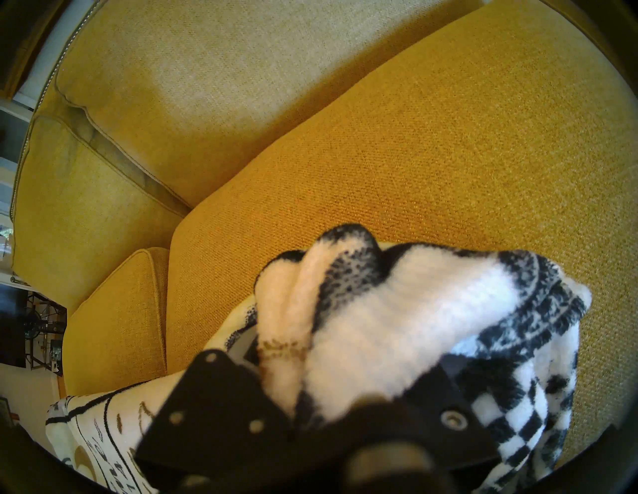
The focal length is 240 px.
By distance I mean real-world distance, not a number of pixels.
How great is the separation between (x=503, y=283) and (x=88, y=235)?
0.583 metres

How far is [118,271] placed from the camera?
0.389 metres

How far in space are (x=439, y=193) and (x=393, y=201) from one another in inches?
1.13

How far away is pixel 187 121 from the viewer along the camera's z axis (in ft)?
0.965

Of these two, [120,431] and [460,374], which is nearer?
[460,374]

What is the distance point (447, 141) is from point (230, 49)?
9.82 inches

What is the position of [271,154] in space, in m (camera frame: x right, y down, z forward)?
(-0.047, -0.100, 0.263)

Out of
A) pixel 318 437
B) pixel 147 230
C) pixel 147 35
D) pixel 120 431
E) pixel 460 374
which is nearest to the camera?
pixel 318 437

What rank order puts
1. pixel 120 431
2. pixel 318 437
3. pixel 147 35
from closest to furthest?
1. pixel 318 437
2. pixel 120 431
3. pixel 147 35

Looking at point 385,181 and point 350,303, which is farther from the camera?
point 385,181

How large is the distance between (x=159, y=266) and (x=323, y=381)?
377mm

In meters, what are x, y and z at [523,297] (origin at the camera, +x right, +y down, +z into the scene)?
(0.065, 0.017, 0.066)

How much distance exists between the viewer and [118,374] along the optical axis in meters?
0.314

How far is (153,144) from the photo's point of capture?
32.3 centimetres

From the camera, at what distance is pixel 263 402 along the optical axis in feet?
0.205

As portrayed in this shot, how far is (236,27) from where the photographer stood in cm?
22.2

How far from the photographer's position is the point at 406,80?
0.612 ft

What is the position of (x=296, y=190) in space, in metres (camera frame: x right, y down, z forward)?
(-0.016, -0.049, 0.217)

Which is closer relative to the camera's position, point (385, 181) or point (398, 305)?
point (398, 305)

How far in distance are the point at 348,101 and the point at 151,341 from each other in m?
0.380

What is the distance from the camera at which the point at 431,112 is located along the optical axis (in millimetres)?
163

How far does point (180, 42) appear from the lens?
0.227 meters

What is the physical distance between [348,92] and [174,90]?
0.698ft
